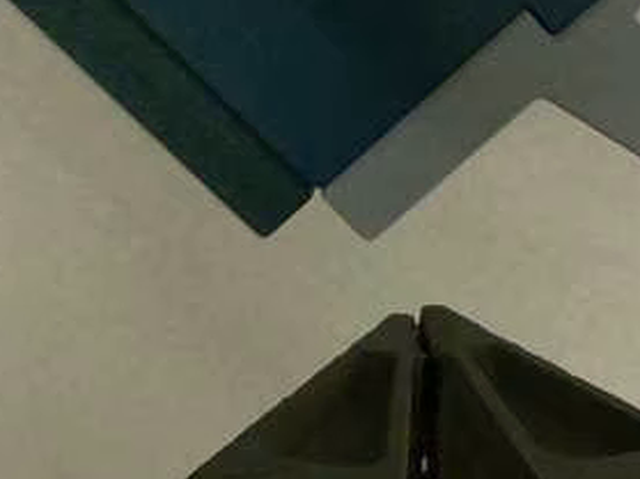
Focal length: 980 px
How far is point (x=514, y=443) from where the picture was taken?
0.092 metres

In this photo, does point (x=182, y=246) lie less than 0.3 metres from the point the shot was taken from? Write 1 for yes and 0 for no.
1

How far does point (x=193, y=438) lie from the point of view of this shot?
0.252 metres

Not the pixel distance, the real one: how far is point (x=182, y=246) from point (x=372, y=255)?
0.045 metres

how far away is point (x=191, y=287) from the camera in this shot
0.236 metres

Report the depth value at point (x=372, y=255).
0.232 metres

camera to point (x=33, y=301) distance pls
0.238 metres

Does point (x=519, y=179) lie beyond 0.13 metres of the camera? Write 1 for yes and 0 for no.
1

